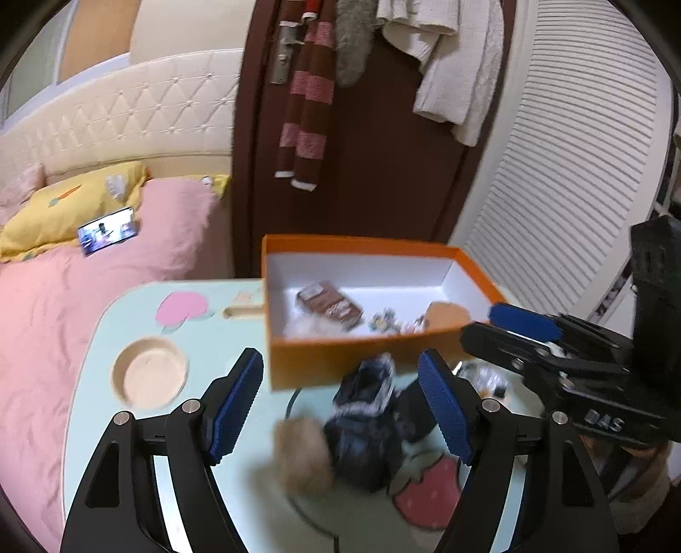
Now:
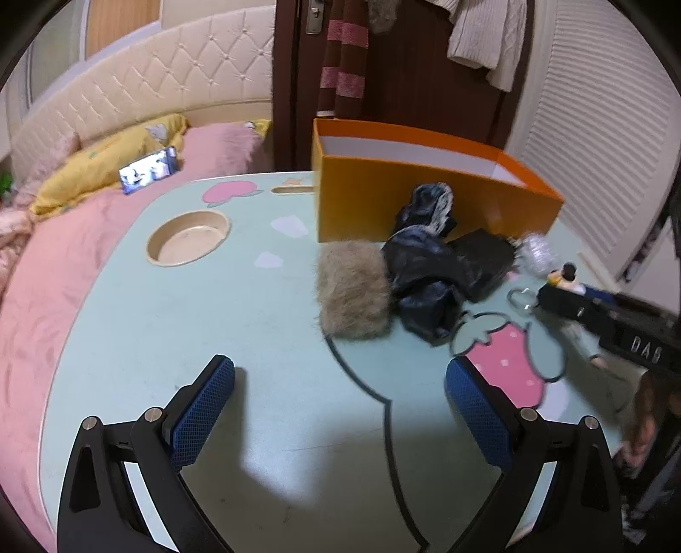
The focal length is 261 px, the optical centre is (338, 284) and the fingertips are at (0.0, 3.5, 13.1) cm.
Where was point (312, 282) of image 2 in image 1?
[269, 449]
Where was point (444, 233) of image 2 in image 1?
[385, 409]
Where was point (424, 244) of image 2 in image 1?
[365, 427]
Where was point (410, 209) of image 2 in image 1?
[355, 384]
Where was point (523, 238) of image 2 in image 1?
[469, 359]
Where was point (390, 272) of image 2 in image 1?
[333, 457]
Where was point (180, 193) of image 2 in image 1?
[136, 299]
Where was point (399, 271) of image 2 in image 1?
[341, 454]
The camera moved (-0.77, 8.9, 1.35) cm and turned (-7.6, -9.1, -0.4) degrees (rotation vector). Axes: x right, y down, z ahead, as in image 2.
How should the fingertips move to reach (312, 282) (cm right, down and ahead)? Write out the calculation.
Match in image 1: (269, 449)
Lens distortion: too large to triangulate
Depth by eye ≈ 16.2 cm
Right of the camera = (x - centre x) * depth / focal length = (312 - 338) * 16.2 / 261 = -1.6 cm
Down from the camera = (y - centre y) * depth / focal length = (282 - 284) * 16.2 / 261 = -0.1 cm
Offset = (right, down, depth) - fingertips = (-1.6, -0.1, 16.2) - (0.0, 3.5, 13.1) = (-1.6, -3.6, 3.1) cm
If I closed now, would that point be between the fingertips? no
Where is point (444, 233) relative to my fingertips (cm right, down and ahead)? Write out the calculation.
Match in image 1: (385, 409)
Lens distortion: too large to triangulate
Depth by eye ≈ 14.0 cm
Right of the camera ≈ 6.2 cm
Down from the camera ≈ -2.9 cm
Offset = (right, down, depth) - fingertips = (6.2, -2.9, 14.0) - (0.0, 3.5, 13.1) = (6.2, -6.4, 0.9) cm
If I closed now, would that point be between the fingertips? no
